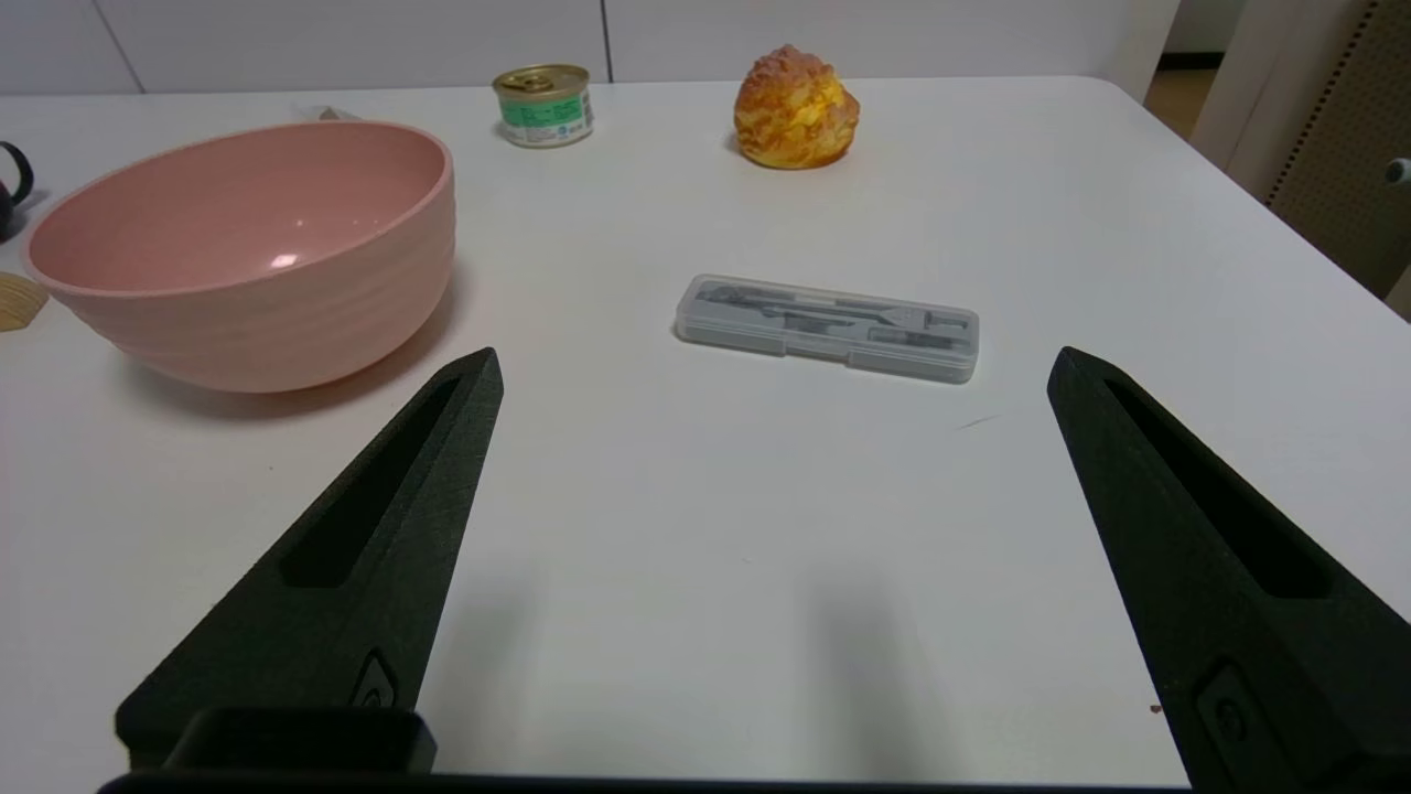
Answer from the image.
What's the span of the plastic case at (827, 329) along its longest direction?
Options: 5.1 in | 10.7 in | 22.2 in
5.1 in
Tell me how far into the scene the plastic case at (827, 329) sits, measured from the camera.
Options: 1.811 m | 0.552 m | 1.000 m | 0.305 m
0.305 m
